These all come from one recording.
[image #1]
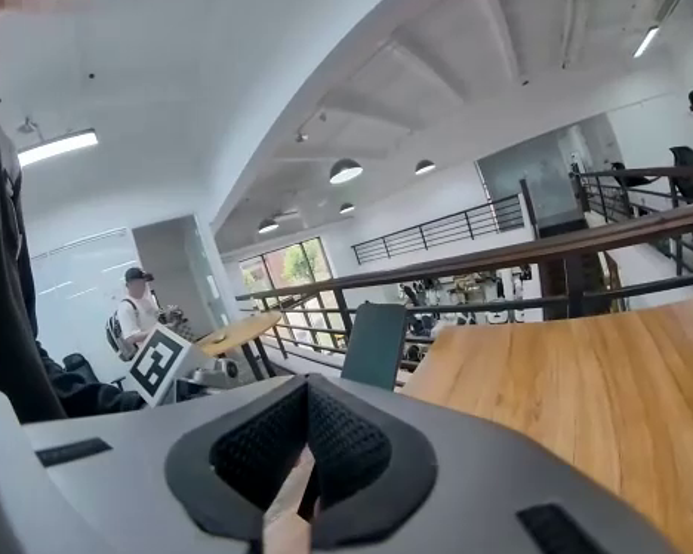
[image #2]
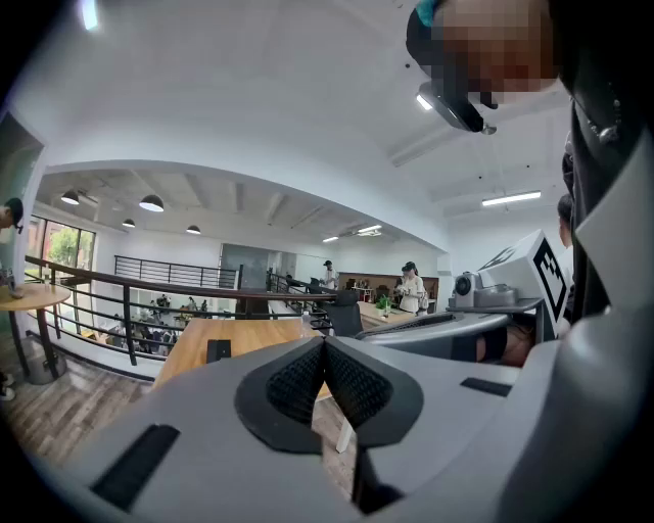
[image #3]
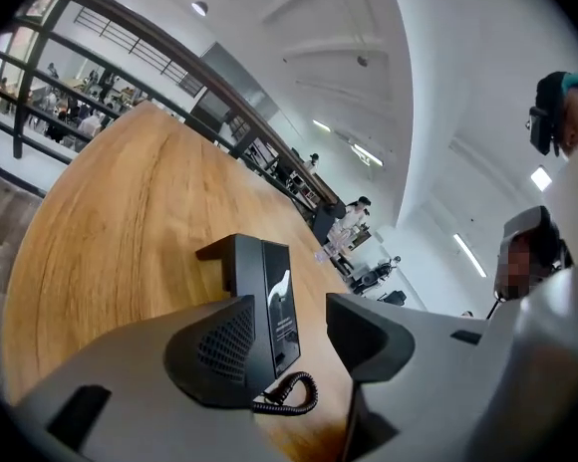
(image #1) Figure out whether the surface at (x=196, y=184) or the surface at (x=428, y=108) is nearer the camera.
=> surface at (x=196, y=184)
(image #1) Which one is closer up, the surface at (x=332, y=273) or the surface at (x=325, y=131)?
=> surface at (x=325, y=131)
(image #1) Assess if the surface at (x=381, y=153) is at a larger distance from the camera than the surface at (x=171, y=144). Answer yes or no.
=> yes
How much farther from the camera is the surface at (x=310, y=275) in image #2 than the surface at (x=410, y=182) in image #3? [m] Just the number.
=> 4.23
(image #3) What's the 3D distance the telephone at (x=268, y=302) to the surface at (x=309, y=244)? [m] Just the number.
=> 0.55
